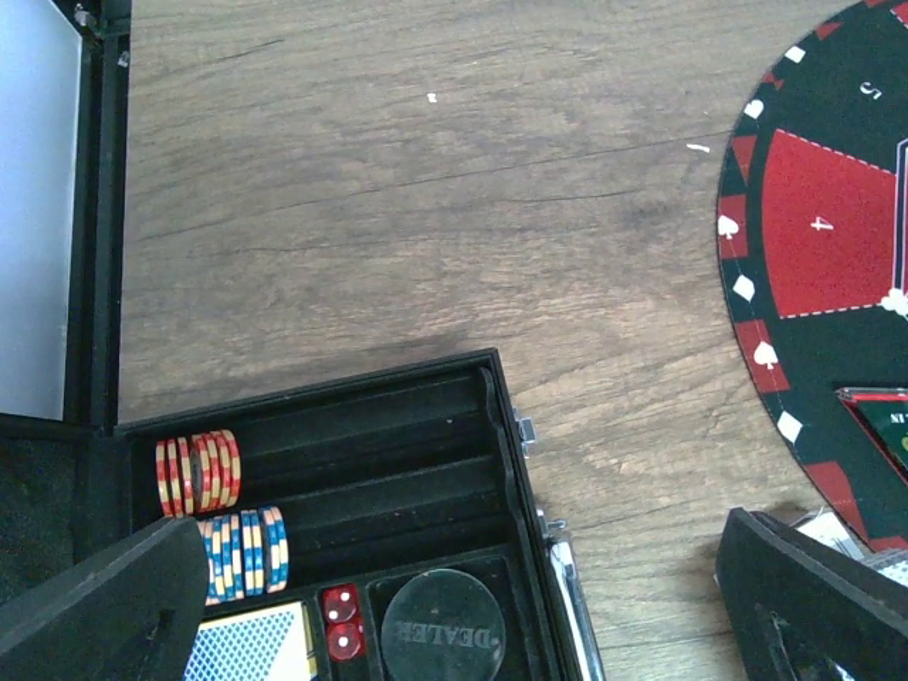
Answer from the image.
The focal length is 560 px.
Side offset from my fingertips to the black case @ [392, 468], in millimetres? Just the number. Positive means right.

-37

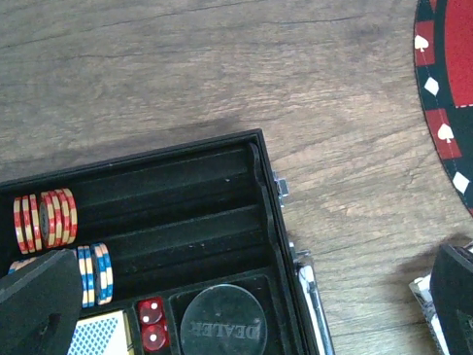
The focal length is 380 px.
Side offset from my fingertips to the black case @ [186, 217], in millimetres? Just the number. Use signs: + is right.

-52

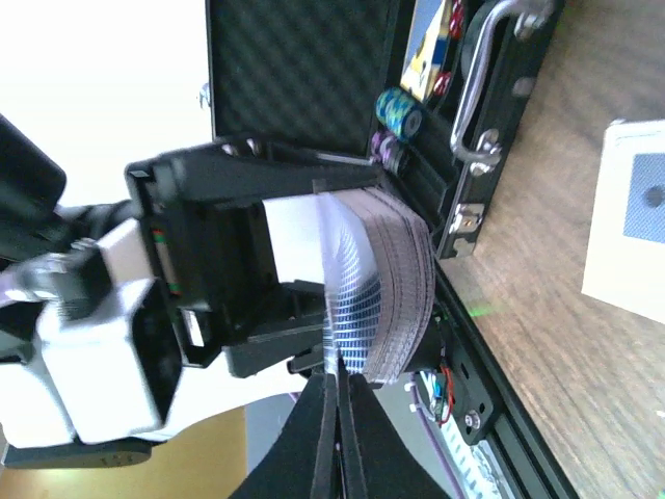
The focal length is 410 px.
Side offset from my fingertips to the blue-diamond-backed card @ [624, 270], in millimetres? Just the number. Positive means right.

141

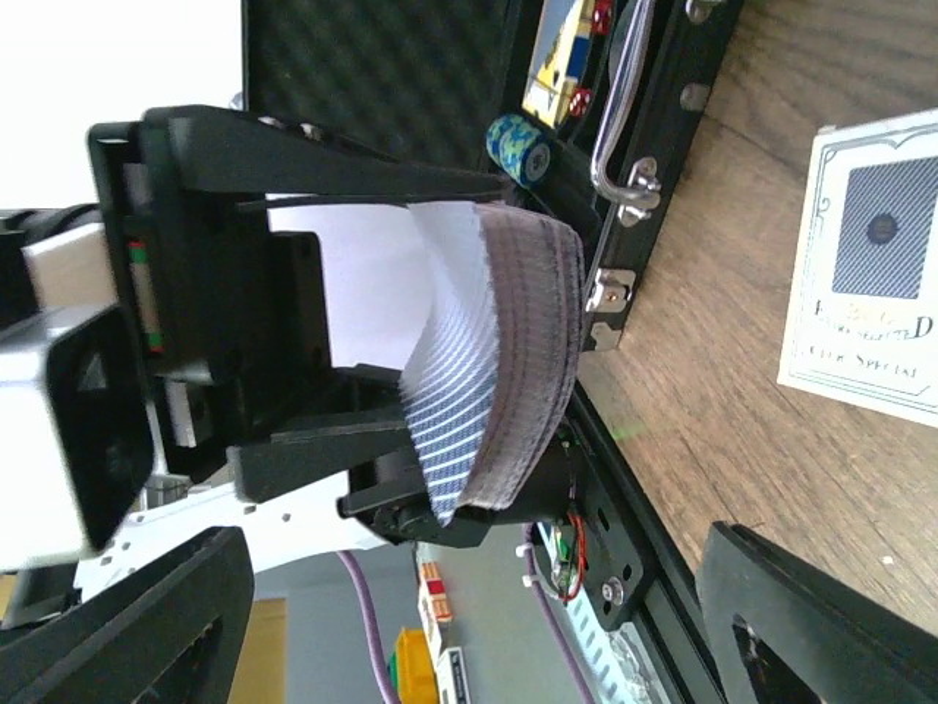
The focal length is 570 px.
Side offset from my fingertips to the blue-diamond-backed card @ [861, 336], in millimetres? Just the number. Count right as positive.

122

